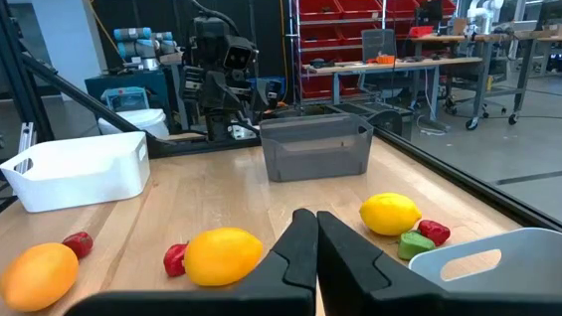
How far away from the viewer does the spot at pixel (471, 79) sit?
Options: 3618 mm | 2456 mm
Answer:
3618 mm
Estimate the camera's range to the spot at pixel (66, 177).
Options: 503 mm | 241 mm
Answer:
503 mm
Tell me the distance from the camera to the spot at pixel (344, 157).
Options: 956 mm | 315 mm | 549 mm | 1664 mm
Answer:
549 mm
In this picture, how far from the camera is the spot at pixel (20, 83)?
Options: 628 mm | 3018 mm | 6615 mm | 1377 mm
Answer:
628 mm
